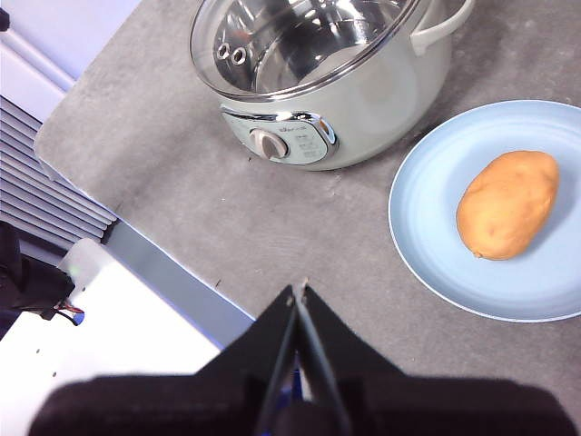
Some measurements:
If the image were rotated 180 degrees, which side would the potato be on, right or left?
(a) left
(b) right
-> a
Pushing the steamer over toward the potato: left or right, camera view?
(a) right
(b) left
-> a
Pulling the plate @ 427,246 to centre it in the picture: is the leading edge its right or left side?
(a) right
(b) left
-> b
